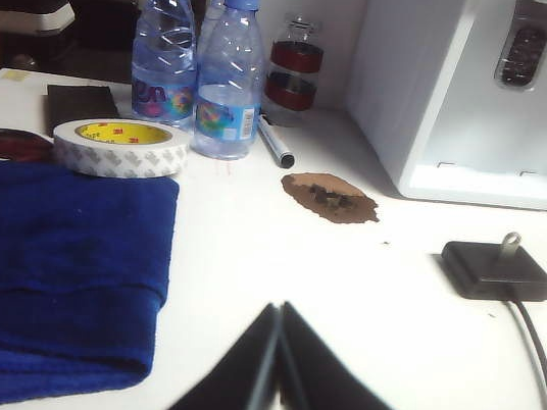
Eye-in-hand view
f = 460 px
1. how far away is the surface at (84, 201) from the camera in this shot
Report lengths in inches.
13.7 inches
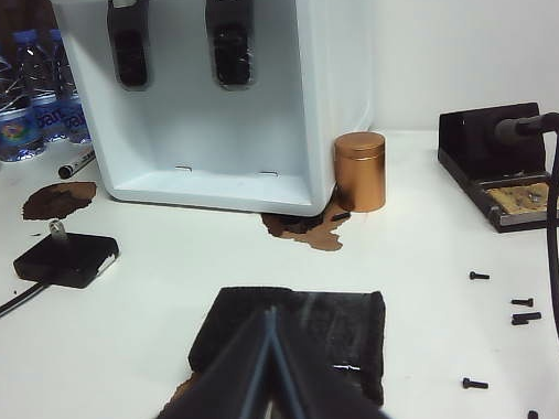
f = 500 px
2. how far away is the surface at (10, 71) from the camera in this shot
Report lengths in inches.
26.5 inches
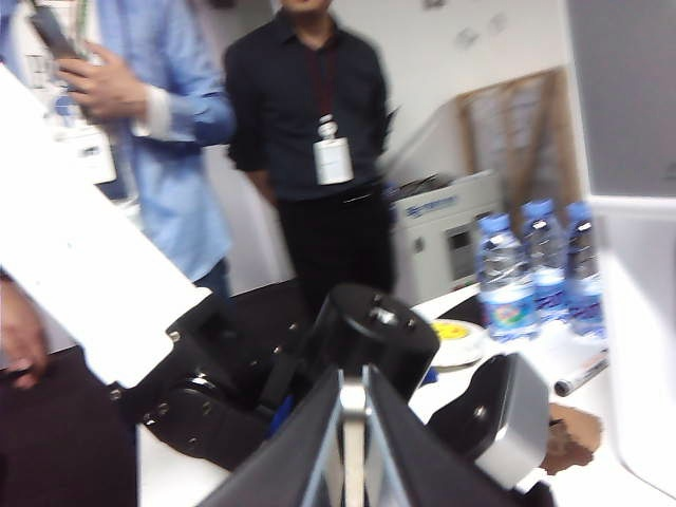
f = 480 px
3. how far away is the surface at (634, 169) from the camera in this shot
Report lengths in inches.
11.3 inches
